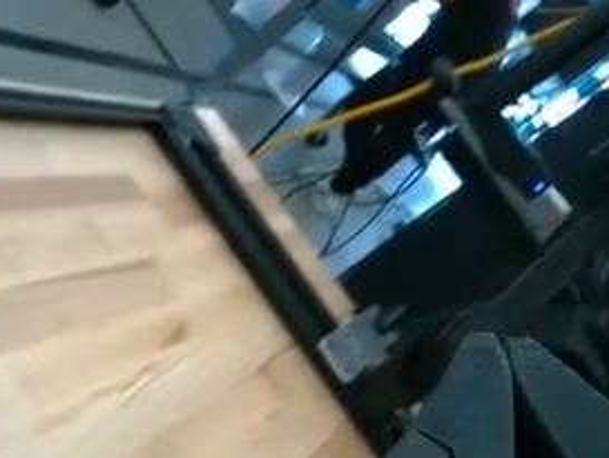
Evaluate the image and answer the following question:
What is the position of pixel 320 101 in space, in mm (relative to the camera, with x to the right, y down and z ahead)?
(84, -597, 3467)

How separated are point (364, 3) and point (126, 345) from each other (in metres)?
2.526

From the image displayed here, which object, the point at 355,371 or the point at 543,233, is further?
the point at 543,233

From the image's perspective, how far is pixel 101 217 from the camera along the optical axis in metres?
0.641

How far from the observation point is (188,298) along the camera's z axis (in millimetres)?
663

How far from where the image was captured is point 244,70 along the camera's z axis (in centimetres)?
282.6

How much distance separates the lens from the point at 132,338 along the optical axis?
1.885 feet

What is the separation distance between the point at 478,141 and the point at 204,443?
0.684 meters

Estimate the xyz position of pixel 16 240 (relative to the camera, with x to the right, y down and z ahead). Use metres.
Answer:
(-0.197, 0.008, 0.551)

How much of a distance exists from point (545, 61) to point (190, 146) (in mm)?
598

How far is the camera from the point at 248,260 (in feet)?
2.552

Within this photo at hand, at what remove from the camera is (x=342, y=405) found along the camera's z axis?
742mm

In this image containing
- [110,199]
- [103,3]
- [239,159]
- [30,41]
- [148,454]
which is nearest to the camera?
[148,454]

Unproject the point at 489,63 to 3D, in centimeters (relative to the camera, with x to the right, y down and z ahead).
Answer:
(30.3, -27.2, 116.1)

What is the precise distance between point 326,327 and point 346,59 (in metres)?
2.694

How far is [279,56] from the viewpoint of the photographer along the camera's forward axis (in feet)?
10.140

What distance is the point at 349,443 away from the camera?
27.70 inches

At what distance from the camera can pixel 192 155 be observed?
0.808m

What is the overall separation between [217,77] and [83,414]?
242.9 centimetres

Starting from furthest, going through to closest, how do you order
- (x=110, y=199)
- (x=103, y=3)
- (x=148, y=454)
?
(x=103, y=3) → (x=110, y=199) → (x=148, y=454)

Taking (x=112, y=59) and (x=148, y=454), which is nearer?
(x=148, y=454)

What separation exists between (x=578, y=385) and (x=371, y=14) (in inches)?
118.78

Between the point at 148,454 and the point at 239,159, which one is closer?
the point at 148,454
